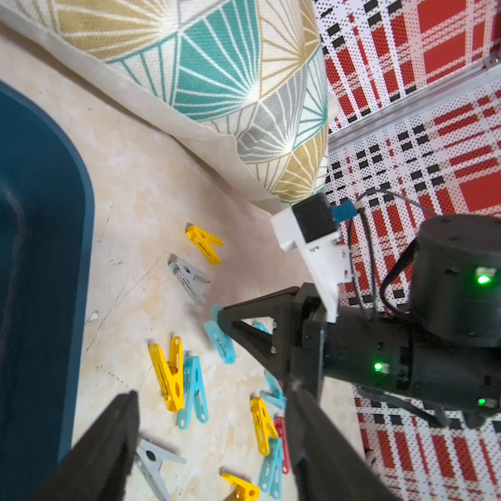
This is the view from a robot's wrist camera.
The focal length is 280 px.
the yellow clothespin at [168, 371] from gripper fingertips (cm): 15.5
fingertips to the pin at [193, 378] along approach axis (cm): 11.8
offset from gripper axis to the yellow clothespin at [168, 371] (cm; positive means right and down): -3.5, 10.7
